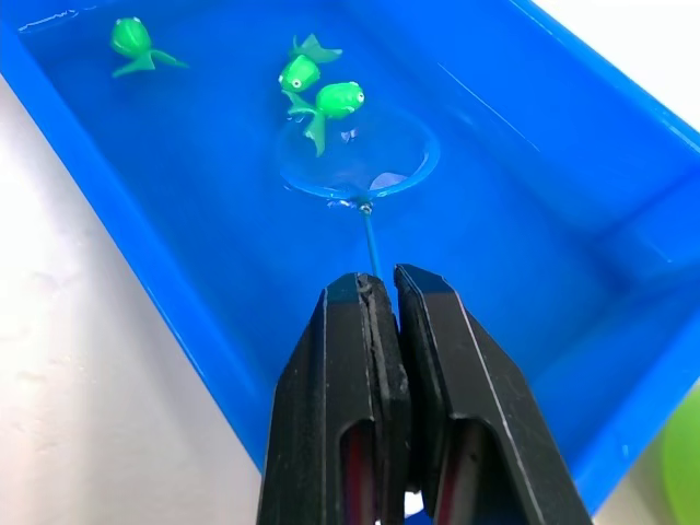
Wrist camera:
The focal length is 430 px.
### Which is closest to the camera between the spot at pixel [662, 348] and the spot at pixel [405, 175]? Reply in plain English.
Between the spot at pixel [662, 348] and the spot at pixel [405, 175], the one that comes first in depth is the spot at pixel [662, 348].

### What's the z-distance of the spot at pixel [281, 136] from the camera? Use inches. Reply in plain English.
The picture puts the spot at pixel [281, 136] at a depth of 8 in.

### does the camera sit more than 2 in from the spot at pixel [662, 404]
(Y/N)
Y.

